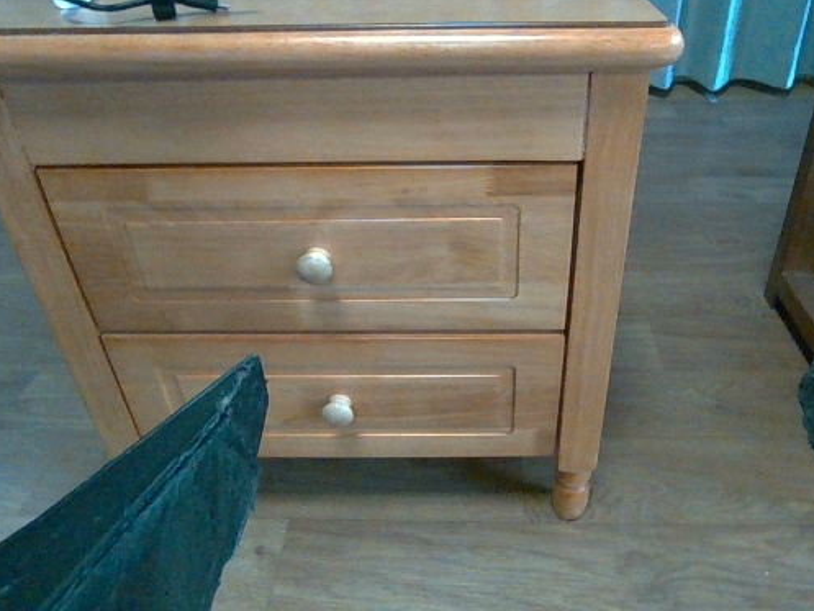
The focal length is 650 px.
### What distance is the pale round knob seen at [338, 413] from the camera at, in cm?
approx. 53.0 cm

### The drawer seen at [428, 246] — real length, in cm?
approx. 36.2 cm

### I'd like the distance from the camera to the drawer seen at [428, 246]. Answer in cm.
approx. 46.3 cm

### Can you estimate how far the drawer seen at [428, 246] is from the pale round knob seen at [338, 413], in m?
approx. 0.172 m

